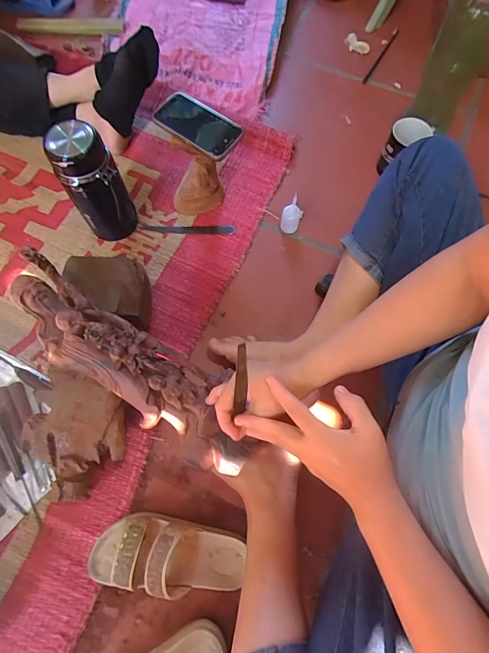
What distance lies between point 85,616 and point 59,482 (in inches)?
7.42

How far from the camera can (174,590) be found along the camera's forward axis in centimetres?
47.7

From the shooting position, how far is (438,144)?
18.69 inches

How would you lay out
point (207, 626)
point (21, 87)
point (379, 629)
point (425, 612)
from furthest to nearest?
point (21, 87)
point (207, 626)
point (379, 629)
point (425, 612)

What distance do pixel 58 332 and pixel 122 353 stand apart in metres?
0.095

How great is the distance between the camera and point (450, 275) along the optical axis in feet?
1.090

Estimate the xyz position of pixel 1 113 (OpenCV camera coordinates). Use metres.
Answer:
(-0.486, -0.426, 0.701)

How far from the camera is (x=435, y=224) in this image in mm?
457

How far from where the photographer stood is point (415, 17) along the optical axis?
95.7 centimetres

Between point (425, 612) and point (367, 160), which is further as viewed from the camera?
point (367, 160)

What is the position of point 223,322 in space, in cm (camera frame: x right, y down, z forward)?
(-4.0, -0.8, 65.5)

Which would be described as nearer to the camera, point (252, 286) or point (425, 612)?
point (425, 612)

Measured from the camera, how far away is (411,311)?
1.158ft

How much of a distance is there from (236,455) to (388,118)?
2.698ft

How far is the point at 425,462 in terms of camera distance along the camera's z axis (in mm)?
323

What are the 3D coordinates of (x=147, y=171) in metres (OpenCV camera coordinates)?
(-0.212, -0.339, 0.767)

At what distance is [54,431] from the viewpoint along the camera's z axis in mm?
506

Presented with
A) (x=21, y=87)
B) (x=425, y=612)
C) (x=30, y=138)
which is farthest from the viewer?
(x=30, y=138)

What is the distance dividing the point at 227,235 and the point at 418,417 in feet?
1.640

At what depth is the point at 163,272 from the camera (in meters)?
0.683

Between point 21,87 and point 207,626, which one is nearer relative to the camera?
point 207,626

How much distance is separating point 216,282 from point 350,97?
58.8 cm

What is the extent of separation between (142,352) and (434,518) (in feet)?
1.199
